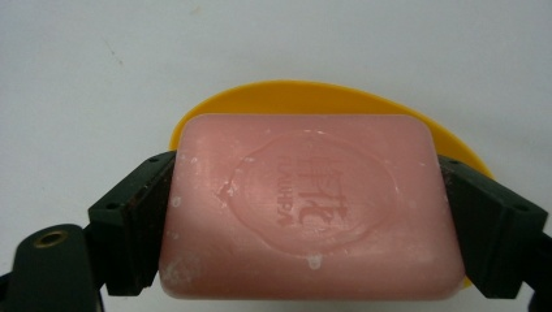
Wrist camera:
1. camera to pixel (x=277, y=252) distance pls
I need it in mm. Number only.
68
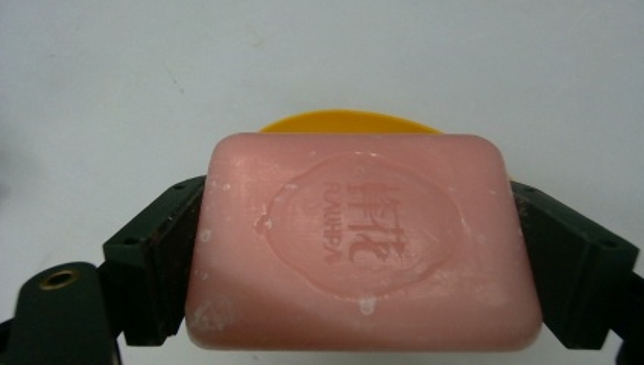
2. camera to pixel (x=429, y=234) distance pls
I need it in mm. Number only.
74
